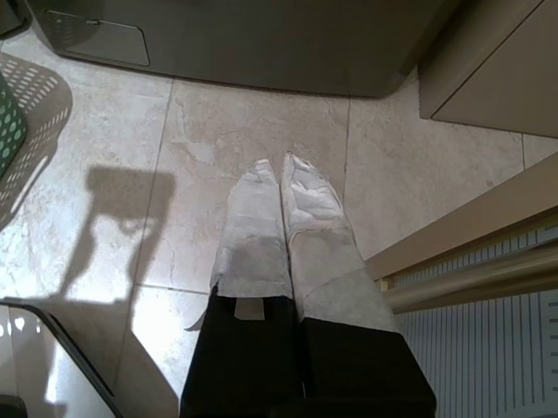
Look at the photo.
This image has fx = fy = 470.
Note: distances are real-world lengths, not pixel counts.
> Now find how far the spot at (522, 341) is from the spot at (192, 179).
560 millimeters
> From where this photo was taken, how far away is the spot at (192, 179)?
799 millimeters
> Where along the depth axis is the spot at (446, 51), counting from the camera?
777 millimeters
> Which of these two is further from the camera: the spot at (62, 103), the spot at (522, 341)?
the spot at (62, 103)
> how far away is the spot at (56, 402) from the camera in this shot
465 millimeters
